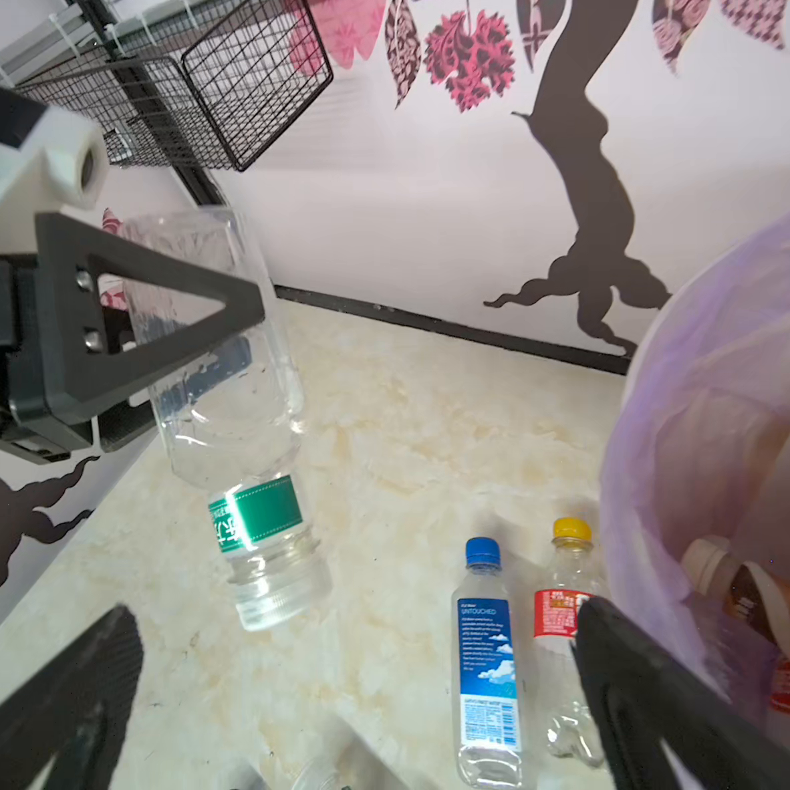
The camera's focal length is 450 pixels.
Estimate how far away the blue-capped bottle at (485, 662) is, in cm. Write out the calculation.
True size ≈ 4.6 cm
Edge pixels: (453, 664), (516, 661)
Apparent size = √((516 − 453)² + (664 − 661)²) = 63 px
Distance = focal length × true size / apparent size = 450 × 4.6 / 63 = 32.9 cm
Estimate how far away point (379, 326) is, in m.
0.69
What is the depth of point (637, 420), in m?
0.16
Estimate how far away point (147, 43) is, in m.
0.55
